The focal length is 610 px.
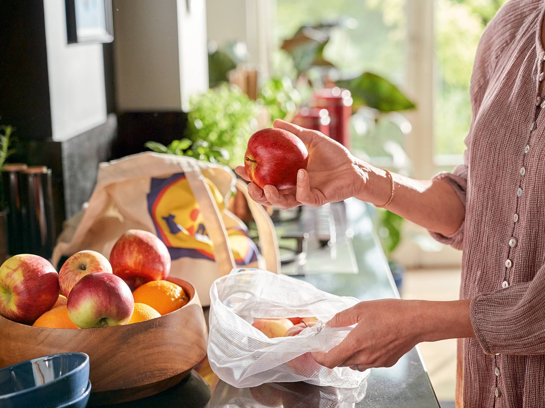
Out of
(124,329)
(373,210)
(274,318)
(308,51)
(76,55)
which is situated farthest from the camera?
(308,51)

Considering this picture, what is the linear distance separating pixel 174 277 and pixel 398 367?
41 cm

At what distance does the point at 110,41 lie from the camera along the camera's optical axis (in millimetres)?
1763

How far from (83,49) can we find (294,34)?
6.23ft

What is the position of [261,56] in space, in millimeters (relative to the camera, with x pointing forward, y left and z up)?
(4037, 72, 981)

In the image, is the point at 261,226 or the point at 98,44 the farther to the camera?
the point at 98,44

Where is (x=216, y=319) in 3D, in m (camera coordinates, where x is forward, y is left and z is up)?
(0.89, 0.08, -0.17)

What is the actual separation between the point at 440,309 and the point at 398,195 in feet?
1.00

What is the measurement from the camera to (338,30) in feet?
13.1

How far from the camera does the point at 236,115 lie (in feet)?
6.02

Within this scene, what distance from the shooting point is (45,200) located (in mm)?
1236

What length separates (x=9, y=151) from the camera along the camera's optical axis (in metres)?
1.31

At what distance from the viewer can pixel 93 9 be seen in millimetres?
1573

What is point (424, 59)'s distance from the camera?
4001 mm

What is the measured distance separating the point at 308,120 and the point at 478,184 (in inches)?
41.7

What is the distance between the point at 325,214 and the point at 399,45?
2.52m

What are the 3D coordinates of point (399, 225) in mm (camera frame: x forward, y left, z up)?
(3415, -718, -121)

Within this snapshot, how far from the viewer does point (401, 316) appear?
83 centimetres

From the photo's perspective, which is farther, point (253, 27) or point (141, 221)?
point (253, 27)

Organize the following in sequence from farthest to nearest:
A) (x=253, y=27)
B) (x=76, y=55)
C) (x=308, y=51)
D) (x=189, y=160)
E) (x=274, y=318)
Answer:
(x=253, y=27), (x=308, y=51), (x=76, y=55), (x=189, y=160), (x=274, y=318)

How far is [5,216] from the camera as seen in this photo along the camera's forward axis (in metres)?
1.21

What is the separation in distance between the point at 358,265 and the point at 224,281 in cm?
59

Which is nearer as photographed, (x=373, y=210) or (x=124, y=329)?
(x=124, y=329)
